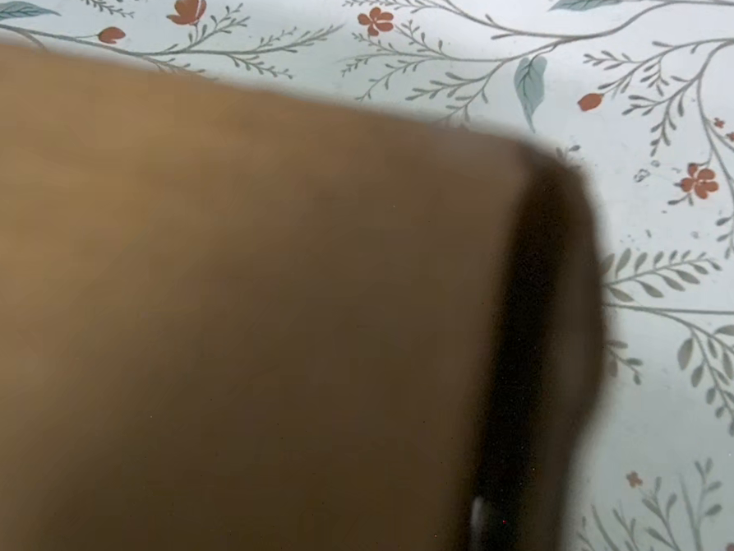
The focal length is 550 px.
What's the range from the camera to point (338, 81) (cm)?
About 21.7 cm.

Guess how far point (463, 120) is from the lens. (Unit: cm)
About 20.3 cm.

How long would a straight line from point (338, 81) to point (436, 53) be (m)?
About 0.041 m.

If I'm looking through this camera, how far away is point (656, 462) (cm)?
About 15.6 cm.

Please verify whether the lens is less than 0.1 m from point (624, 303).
No.

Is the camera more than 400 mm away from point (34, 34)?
No.

